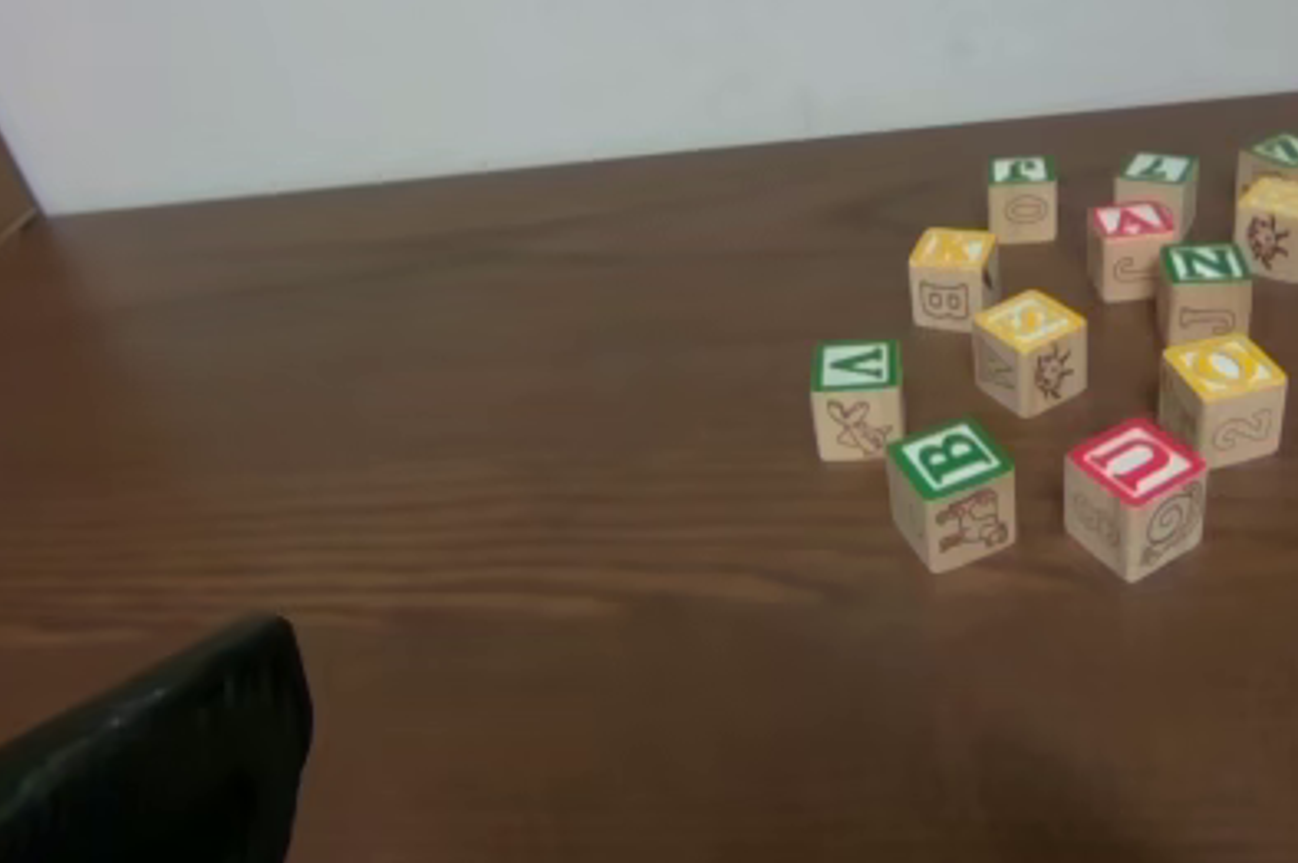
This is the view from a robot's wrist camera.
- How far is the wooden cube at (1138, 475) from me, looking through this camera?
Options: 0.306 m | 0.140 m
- 0.306 m
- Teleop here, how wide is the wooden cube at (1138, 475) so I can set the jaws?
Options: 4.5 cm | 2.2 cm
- 4.5 cm
